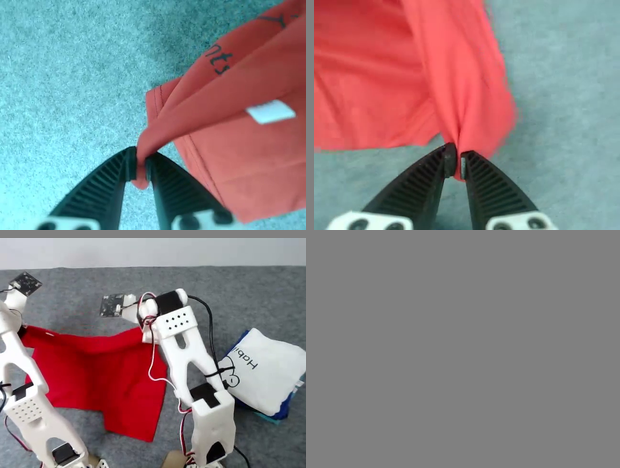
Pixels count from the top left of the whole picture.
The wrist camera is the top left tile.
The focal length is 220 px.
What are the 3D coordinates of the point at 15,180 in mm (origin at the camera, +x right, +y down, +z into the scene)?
(-204, 97, 321)

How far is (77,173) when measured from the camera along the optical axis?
11.02 inches

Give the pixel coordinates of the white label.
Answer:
(270,111)

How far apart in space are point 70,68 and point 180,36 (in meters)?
0.13

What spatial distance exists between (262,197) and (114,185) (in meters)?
0.15

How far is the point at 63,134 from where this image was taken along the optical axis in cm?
27.4

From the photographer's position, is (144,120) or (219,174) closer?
(219,174)

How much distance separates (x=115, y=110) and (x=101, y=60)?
57mm

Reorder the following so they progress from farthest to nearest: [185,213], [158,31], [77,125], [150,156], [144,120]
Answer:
1. [77,125]
2. [144,120]
3. [158,31]
4. [150,156]
5. [185,213]

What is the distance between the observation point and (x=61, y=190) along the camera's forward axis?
294 millimetres

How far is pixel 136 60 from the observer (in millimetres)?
224

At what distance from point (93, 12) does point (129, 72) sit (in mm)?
72

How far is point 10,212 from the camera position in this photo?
339 millimetres

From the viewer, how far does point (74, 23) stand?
237 mm

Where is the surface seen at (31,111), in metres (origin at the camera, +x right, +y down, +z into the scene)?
(-0.158, -0.005, 0.284)

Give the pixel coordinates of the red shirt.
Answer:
(229, 130)

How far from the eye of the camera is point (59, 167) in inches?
11.33

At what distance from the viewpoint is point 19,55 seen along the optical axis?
0.27 metres

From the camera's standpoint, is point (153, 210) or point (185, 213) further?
point (153, 210)
